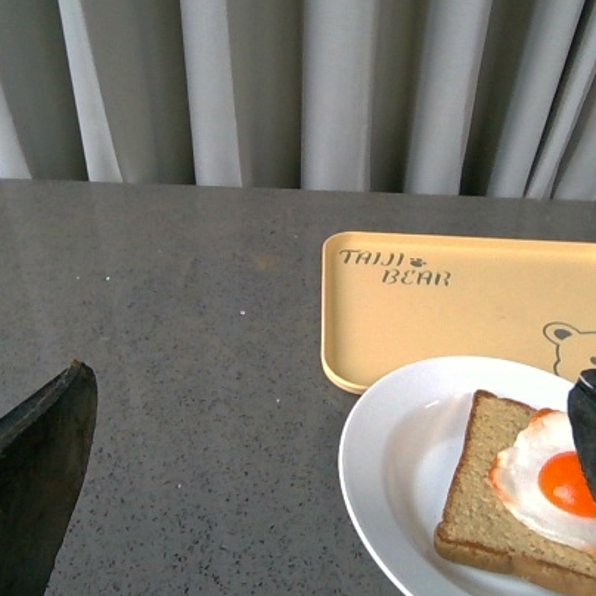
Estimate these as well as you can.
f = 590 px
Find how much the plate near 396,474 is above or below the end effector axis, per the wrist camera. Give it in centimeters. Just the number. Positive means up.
-22.5
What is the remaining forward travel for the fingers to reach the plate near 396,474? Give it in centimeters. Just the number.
16.9
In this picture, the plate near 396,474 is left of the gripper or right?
right
